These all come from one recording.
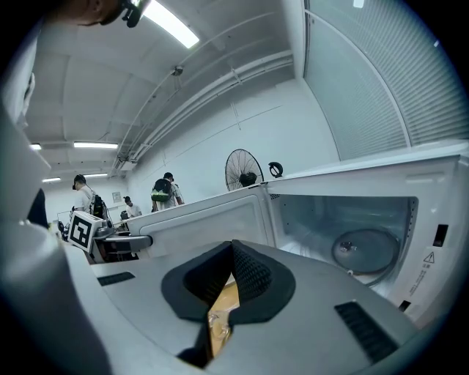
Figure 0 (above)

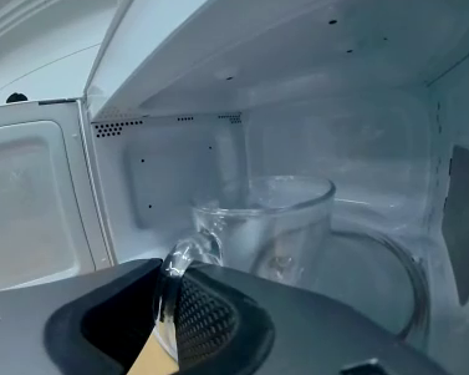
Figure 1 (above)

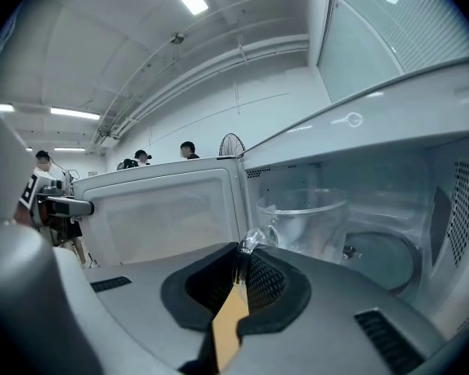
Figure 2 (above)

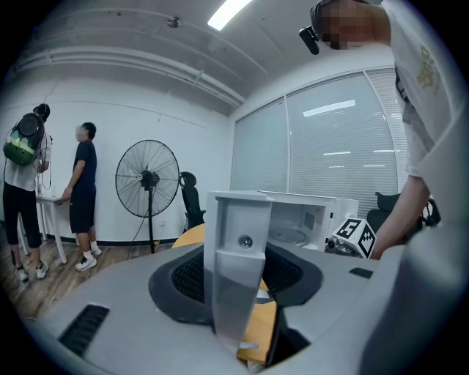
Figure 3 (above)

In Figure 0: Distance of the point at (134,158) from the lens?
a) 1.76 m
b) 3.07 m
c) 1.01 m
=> b
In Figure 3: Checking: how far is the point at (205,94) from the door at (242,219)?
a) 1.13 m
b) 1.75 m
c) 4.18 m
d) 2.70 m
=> d
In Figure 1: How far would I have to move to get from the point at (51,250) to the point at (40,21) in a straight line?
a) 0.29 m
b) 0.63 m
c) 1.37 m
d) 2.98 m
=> d
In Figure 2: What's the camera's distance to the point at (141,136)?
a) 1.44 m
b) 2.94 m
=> b
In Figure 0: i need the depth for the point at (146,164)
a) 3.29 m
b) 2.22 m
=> a
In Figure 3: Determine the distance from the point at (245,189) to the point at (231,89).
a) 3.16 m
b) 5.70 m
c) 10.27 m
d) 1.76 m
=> d
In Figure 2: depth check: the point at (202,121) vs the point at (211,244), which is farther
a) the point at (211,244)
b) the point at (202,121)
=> b
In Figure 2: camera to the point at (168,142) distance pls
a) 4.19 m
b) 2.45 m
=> b
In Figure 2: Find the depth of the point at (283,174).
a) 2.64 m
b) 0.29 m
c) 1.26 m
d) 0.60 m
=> b
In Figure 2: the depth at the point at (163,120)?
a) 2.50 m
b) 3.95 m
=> a
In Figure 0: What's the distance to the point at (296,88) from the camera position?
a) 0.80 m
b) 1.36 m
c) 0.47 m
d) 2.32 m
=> b
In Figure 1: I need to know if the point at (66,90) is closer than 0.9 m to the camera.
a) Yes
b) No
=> b
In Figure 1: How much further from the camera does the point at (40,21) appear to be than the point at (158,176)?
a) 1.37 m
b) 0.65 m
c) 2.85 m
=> b
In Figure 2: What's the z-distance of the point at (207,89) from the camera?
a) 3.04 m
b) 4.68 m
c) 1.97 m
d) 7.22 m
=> c
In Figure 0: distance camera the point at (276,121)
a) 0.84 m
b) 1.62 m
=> b
